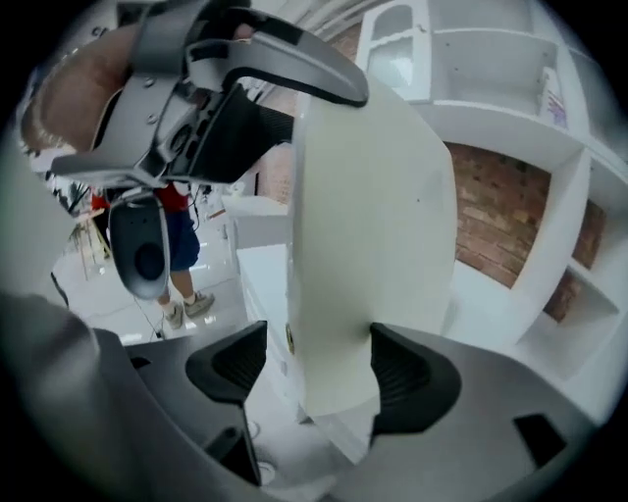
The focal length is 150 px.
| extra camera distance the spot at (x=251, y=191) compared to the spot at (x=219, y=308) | 42.7 inches |
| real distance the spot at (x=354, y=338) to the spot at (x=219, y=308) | 53.0 inches |
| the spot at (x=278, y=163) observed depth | 61.5 inches |
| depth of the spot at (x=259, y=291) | 11.6 inches |
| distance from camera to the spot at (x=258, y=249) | 17.9 inches |
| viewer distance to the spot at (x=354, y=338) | 3.8 inches |
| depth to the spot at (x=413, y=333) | 3.0 inches |
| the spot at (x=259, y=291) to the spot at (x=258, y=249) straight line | 7.7 inches |
